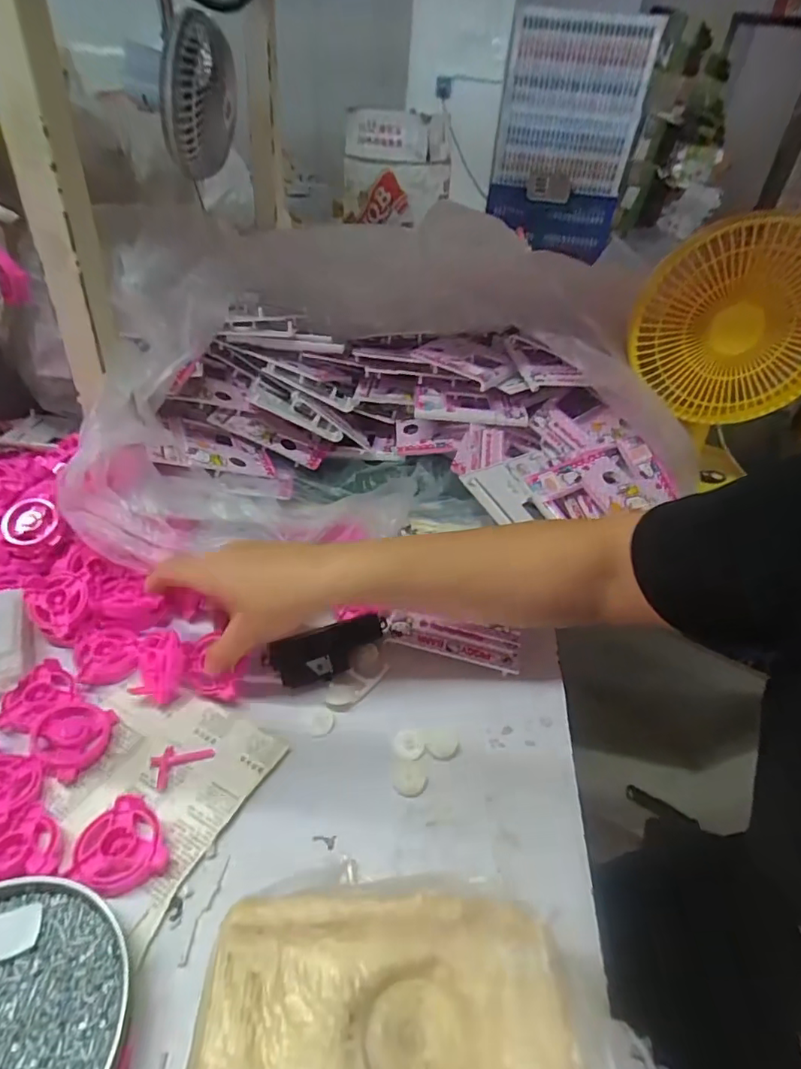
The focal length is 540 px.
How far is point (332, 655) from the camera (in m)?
0.45
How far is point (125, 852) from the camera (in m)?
0.32
